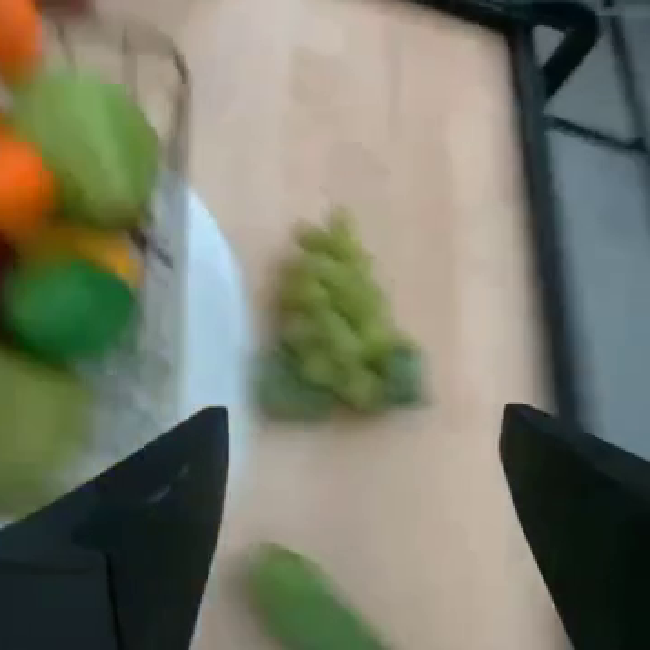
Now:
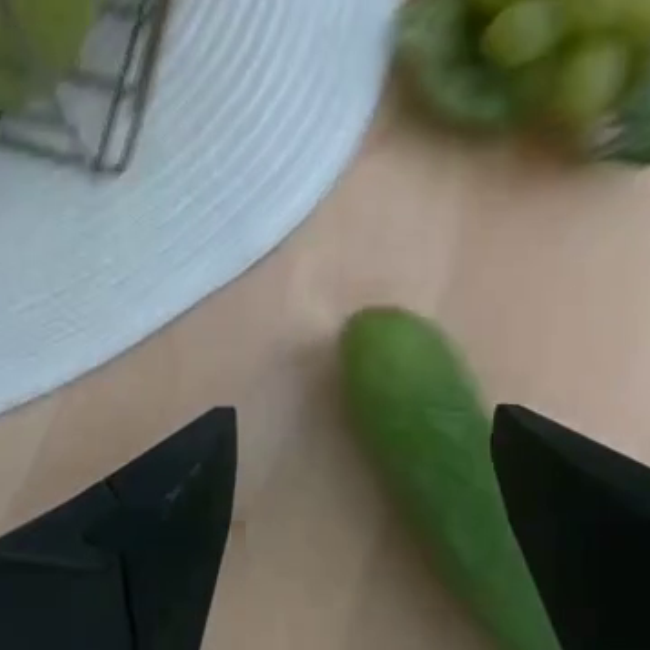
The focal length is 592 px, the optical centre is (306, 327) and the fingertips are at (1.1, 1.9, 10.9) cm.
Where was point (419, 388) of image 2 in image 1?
[298, 595]
